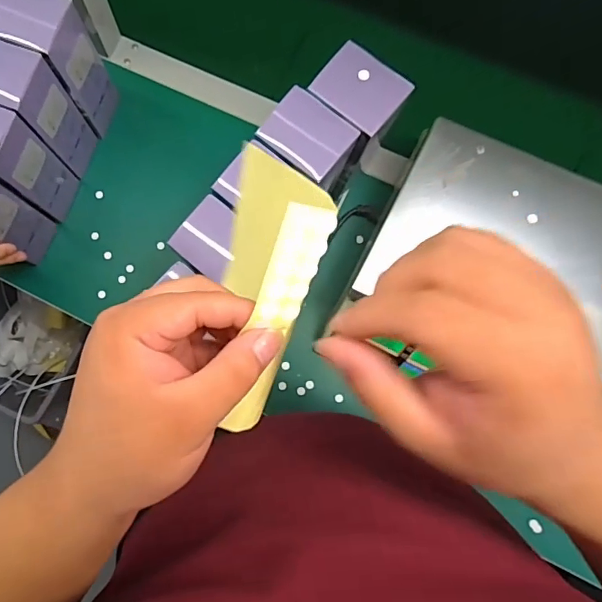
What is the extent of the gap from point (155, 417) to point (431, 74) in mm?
680

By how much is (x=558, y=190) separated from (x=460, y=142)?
0.368ft

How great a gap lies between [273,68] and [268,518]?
0.718 meters

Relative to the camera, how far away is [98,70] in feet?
1.855

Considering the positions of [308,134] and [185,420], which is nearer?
[185,420]

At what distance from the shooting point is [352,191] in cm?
68.6

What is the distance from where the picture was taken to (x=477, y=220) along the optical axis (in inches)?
23.25

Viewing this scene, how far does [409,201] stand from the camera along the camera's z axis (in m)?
0.586

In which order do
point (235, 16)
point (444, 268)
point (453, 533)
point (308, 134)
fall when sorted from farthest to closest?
point (235, 16) → point (308, 134) → point (453, 533) → point (444, 268)

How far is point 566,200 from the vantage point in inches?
22.95

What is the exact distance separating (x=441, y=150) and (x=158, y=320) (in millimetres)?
470

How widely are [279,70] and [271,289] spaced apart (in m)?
0.687

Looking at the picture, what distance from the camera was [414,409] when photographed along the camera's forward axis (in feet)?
0.692

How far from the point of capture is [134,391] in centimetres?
20.3

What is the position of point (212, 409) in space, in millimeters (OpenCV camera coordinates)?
(-42, 49, 215)

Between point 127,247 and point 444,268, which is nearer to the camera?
point 444,268

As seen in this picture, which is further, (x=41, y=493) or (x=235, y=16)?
(x=235, y=16)

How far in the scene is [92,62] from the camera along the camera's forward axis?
0.549 meters

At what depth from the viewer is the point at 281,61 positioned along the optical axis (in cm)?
79.6

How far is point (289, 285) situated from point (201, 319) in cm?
4.3

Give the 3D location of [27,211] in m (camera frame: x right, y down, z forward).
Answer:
(-0.332, -0.109, 0.533)

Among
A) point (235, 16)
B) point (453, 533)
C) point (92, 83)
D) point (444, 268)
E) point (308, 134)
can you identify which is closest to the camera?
point (444, 268)

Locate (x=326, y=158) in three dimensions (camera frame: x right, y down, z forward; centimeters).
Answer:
(1.8, -14.1, 49.9)
